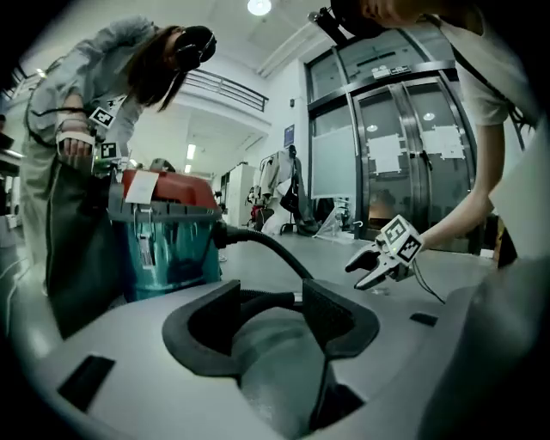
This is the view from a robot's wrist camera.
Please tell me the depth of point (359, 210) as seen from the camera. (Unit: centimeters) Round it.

173 cm

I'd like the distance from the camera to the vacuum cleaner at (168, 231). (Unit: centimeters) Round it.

22 cm

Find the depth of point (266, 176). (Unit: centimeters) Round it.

231 cm

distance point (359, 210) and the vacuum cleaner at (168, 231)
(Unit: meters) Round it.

2.14 m

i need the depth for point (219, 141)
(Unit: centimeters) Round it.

373 cm

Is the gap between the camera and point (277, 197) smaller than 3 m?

Yep

